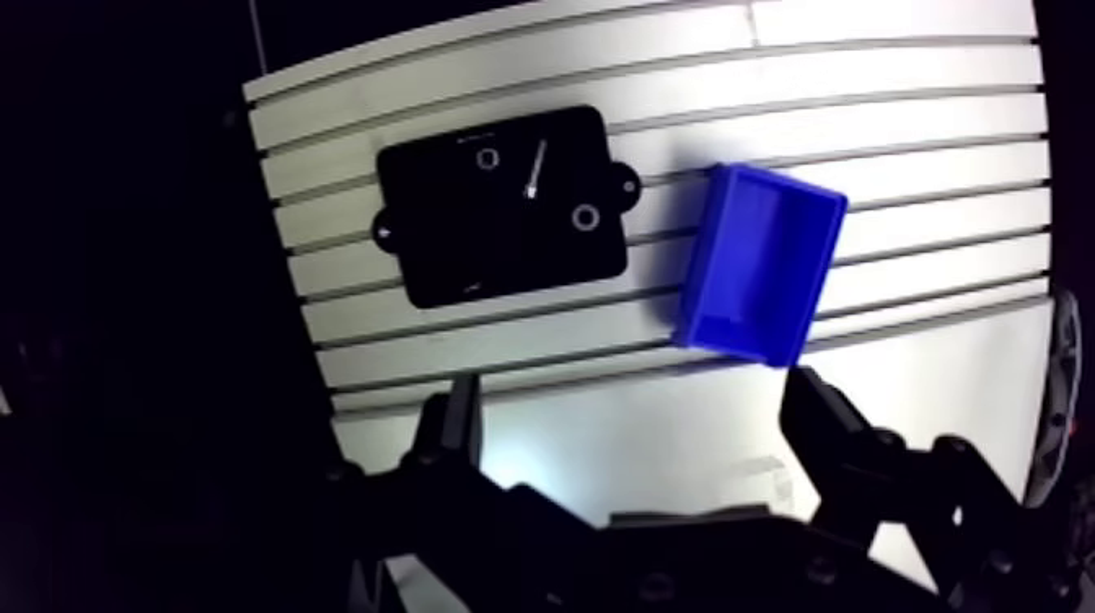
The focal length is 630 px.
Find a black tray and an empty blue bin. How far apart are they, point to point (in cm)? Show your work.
Black tray: pixel (461, 261), depth ~ 55.3 cm
Empty blue bin: pixel (760, 261), depth ~ 53.8 cm
Gap across the image ~ 26.9 cm
Depth gap = 55.3 - 53.8 = 1.5 cm
Distance = sqrt(gap across the image**2 + depth gap**2) = sqrt(26.9**2 + 1.5**2) = 26.9 cm
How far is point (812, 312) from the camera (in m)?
0.476
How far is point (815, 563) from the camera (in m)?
0.080
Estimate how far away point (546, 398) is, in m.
0.592
